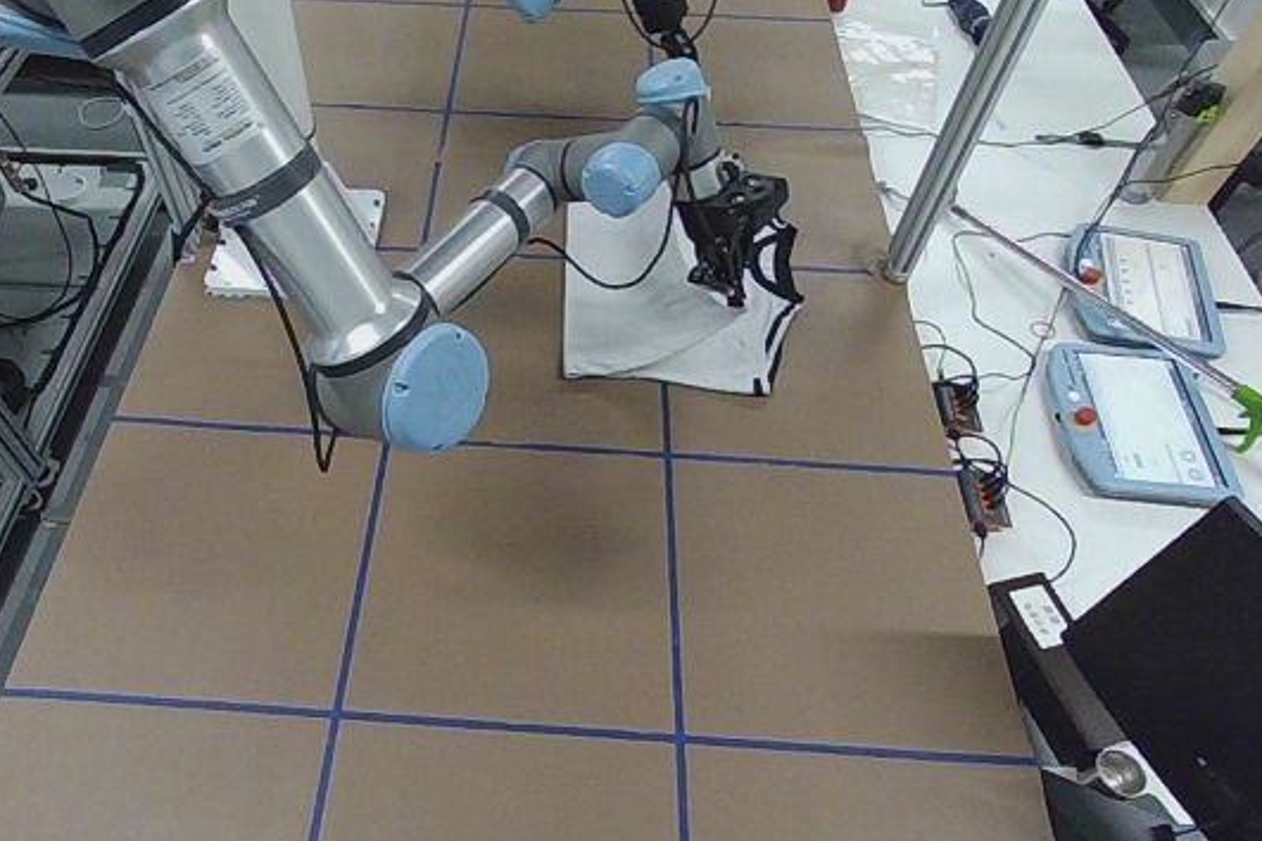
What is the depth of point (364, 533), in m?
1.164
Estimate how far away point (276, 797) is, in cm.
97.2
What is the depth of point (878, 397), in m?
1.301
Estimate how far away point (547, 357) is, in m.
1.345
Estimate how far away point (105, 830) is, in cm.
95.1
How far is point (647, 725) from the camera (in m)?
1.016
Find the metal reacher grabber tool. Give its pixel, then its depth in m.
(1253, 405), 1.319 m
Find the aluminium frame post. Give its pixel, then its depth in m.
(1008, 55), 1.113 m
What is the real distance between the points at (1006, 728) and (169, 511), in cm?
107.4
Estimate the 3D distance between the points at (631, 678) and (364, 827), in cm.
34.8
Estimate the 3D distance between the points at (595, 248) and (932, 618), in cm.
77.9
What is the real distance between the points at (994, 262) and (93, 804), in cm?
169.0
